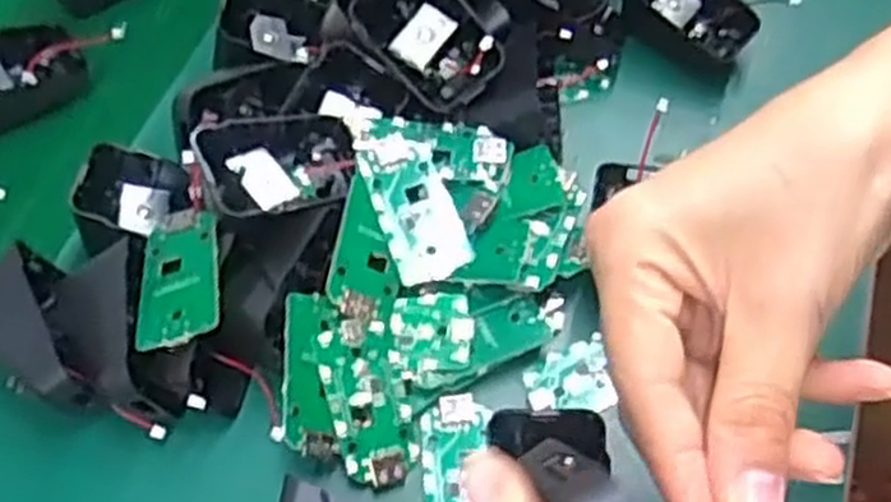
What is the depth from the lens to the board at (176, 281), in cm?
38.0
